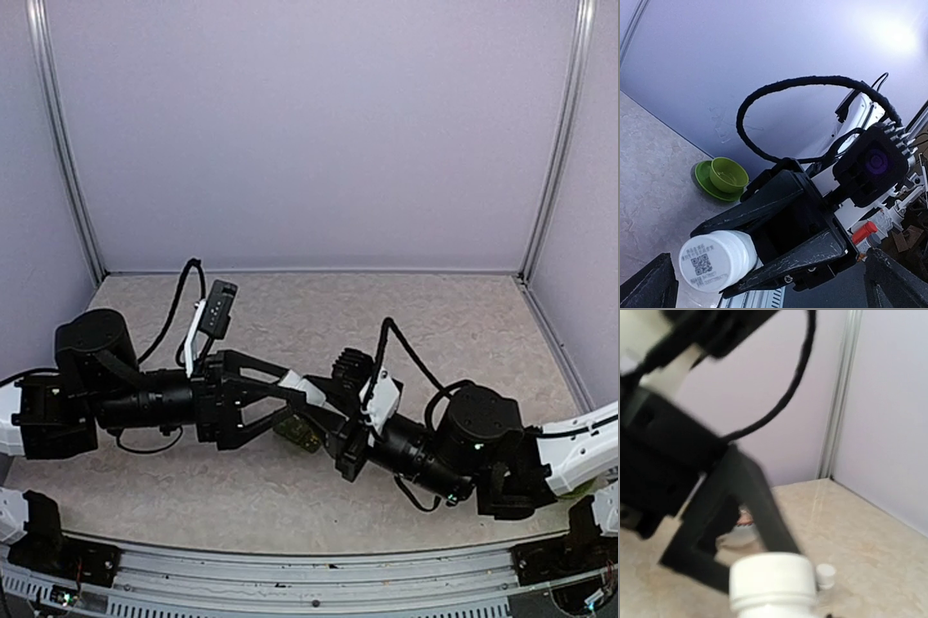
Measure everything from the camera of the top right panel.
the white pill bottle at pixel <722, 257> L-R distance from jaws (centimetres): left 2
